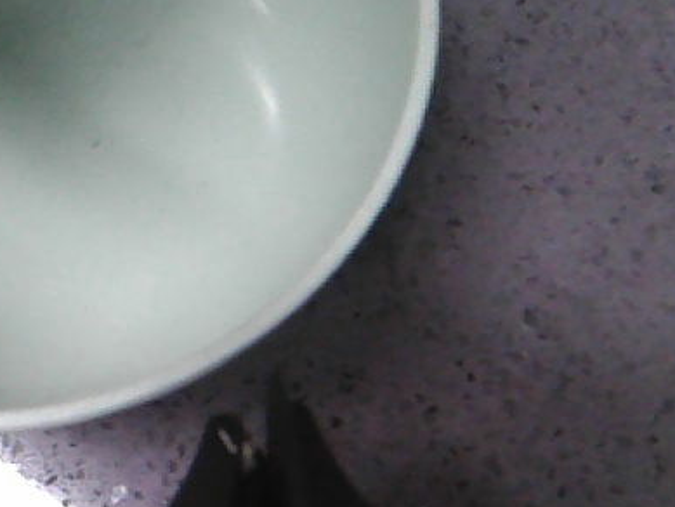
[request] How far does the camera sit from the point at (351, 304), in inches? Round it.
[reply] Somewhere near 7 inches.
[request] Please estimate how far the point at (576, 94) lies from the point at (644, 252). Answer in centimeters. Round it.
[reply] Roughly 4 centimeters.
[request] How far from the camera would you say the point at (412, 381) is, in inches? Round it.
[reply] Depth: 7 inches.
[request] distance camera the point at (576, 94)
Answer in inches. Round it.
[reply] 7 inches.
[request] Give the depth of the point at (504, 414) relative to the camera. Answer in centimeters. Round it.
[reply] About 16 centimeters from the camera.
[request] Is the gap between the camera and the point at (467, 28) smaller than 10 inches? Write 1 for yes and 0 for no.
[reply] 1
